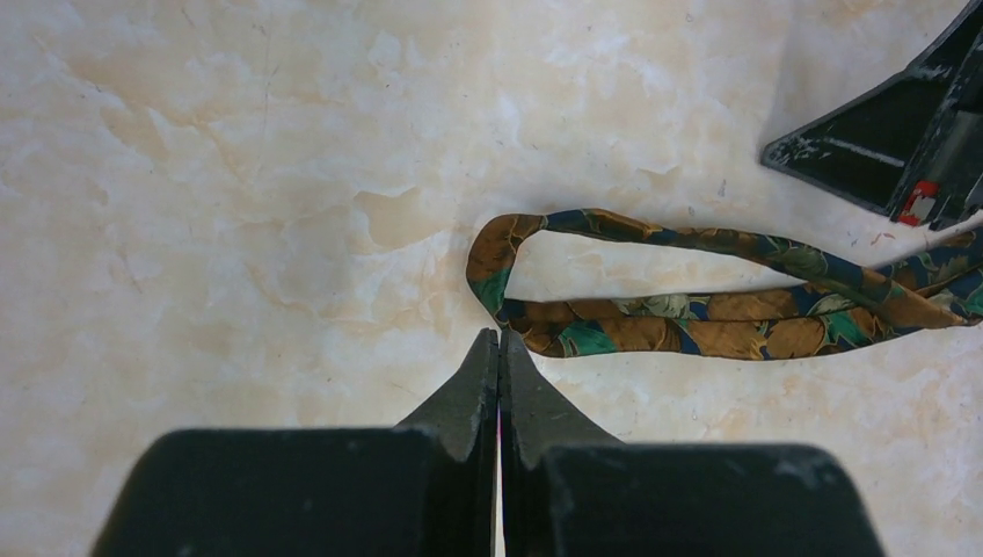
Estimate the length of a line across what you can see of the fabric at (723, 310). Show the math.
Physical span ≈ 7.3 cm
Edge pixels: (723, 356), (725, 229)
Apparent span = sqrt((725 - 723)^2 + (356 - 229)^2) = 127 px
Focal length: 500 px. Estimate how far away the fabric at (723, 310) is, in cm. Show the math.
Depth = focal length * physical span / apparent span = 500 * 7.3 / 127 = 28.7 cm
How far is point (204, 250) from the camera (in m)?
0.218
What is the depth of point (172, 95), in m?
0.212
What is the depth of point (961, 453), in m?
0.358
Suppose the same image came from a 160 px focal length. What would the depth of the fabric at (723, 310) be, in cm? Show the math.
Depth = focal length * physical span / apparent span = 160 * 7.3 / 127 = 9.2 cm
